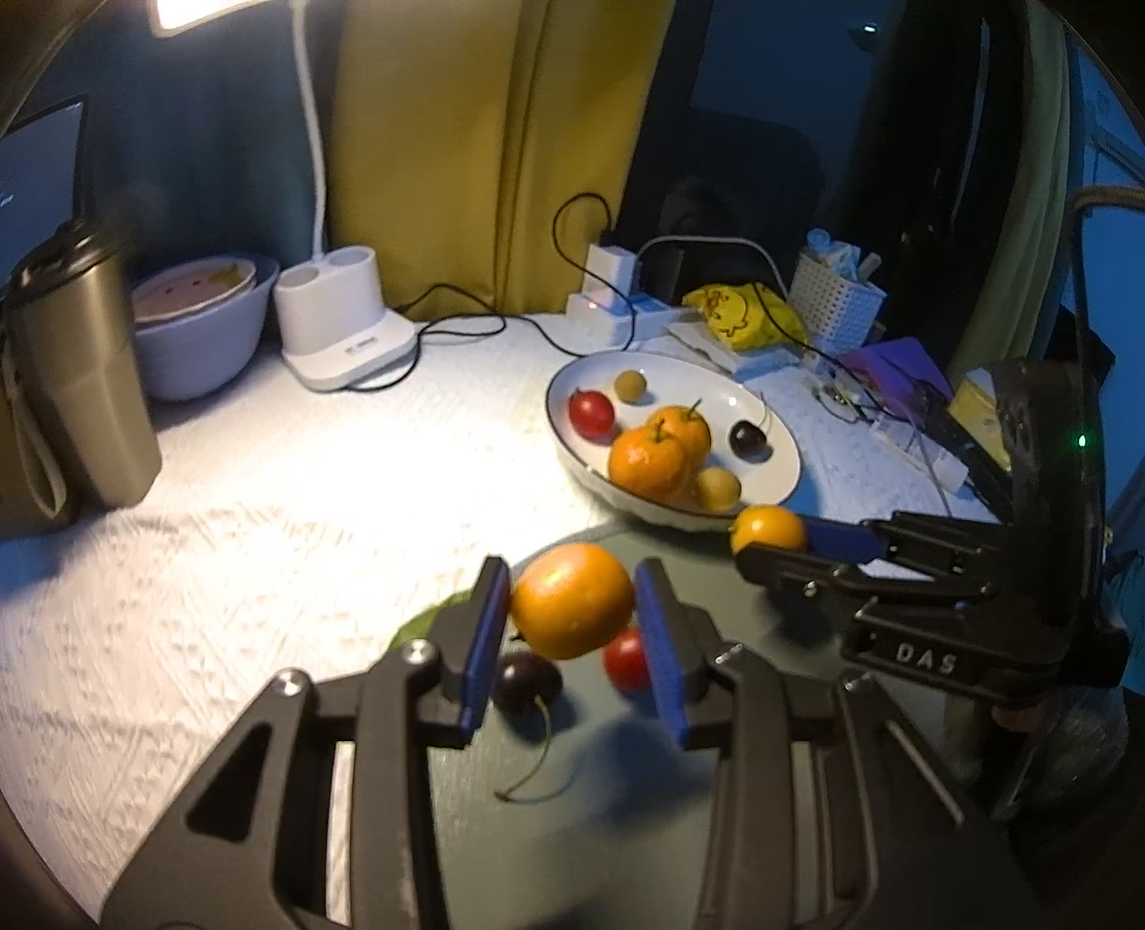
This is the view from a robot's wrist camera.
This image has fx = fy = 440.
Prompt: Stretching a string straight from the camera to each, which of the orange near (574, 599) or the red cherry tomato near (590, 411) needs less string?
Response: The orange.

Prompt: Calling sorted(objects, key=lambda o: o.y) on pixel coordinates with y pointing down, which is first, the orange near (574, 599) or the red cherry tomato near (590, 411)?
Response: The red cherry tomato.

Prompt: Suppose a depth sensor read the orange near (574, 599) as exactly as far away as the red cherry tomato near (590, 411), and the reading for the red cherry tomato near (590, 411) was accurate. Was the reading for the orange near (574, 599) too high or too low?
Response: Too high.

